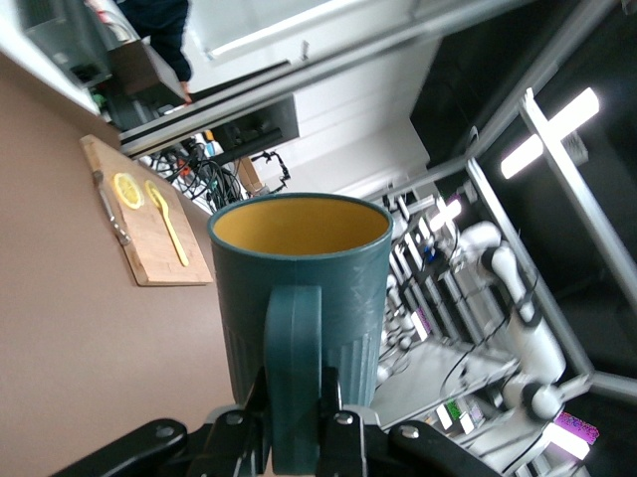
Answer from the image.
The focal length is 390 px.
Tell me the distance from the viewpoint to pixel (236,18). Measure in inches. No need to be exact. Number only. Answer: 110
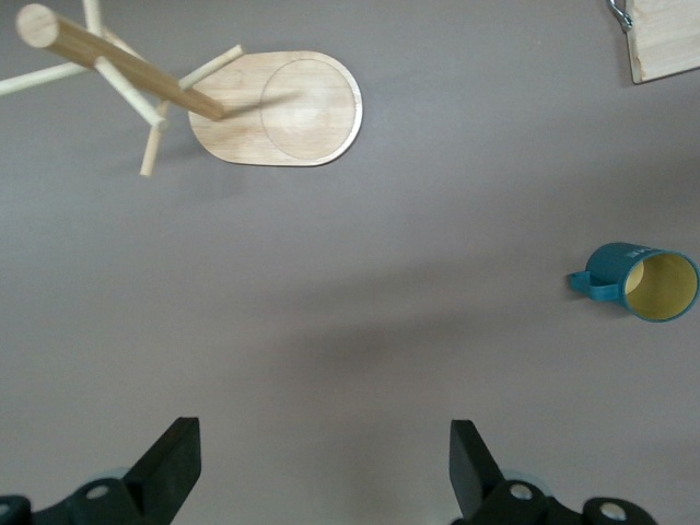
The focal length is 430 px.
Tell me the distance from the viewpoint to pixel (156,366). Measure in inches. No need to be exact. Number only. Answer: 24
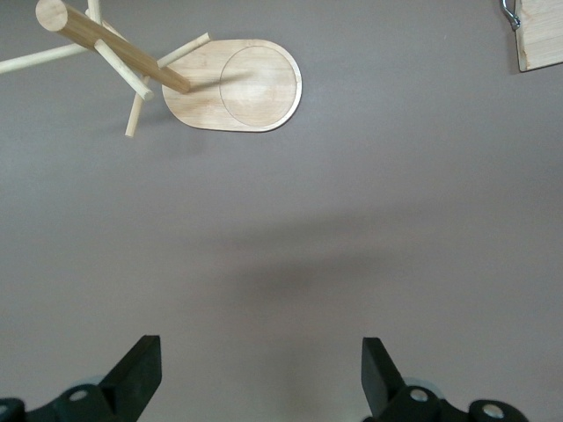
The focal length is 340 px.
Tell me the distance from the viewpoint to pixel (284,389). Measure in inches. No need to be exact. Number only. Answer: 25
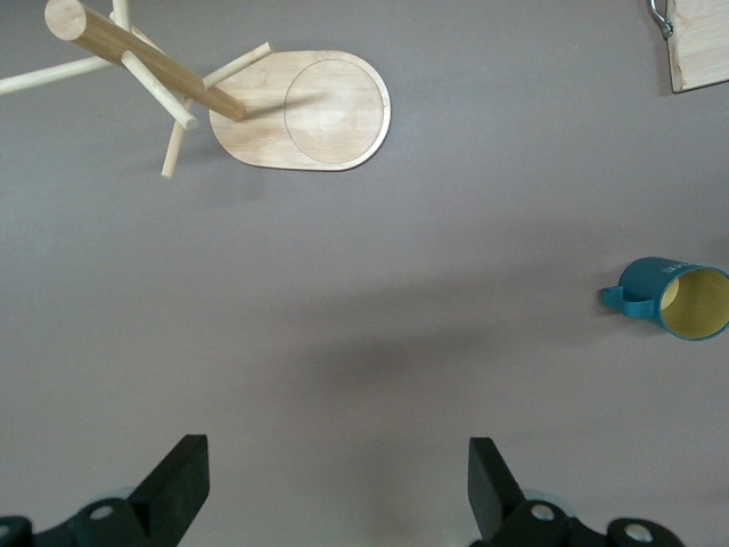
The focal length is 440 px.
Tell me the distance from the viewpoint to pixel (547,348). Measure in inches. No need to be exact. Number only. Answer: 22
